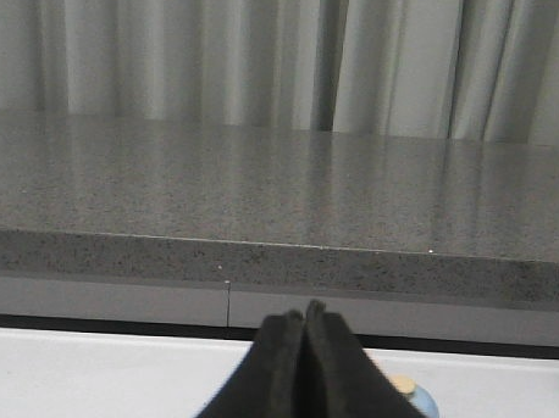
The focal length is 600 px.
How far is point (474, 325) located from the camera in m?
0.544

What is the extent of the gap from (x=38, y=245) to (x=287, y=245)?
214 millimetres

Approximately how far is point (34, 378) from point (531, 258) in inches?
16.52

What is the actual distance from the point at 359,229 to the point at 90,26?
75.0cm

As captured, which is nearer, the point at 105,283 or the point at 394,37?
the point at 105,283

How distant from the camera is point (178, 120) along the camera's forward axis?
44.69 inches

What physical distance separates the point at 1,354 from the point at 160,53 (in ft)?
2.284

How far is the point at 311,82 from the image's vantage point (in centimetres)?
107.8

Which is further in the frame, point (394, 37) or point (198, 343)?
point (394, 37)

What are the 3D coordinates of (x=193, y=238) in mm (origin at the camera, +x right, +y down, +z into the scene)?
(-75, 26, 523)

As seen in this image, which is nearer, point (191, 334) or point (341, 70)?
point (191, 334)

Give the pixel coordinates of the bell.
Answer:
(422, 402)

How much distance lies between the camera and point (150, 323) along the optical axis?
1.806 feet

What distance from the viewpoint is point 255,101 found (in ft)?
3.670

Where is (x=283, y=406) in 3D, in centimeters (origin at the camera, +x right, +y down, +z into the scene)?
(0.1, 2.8, 8.6)

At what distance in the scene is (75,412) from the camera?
43.8 centimetres

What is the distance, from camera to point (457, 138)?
1.102 meters

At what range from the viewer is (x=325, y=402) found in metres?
0.087
